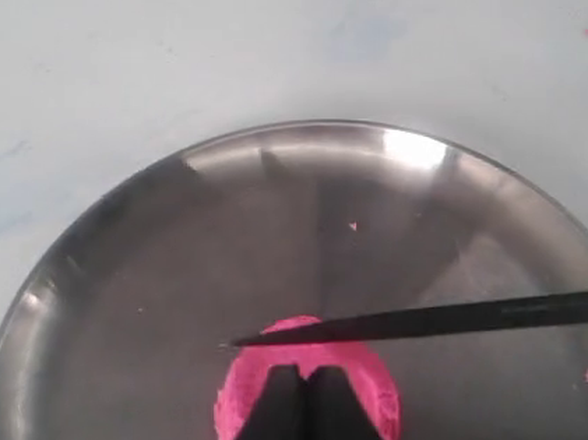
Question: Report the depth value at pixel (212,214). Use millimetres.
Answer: 326mm

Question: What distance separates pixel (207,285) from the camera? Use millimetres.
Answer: 302mm

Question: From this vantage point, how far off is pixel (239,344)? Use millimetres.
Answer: 281mm

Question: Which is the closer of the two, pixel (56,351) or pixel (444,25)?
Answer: pixel (56,351)

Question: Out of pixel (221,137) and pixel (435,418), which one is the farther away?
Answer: pixel (221,137)

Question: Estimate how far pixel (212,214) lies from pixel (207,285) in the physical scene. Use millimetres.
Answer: 39mm

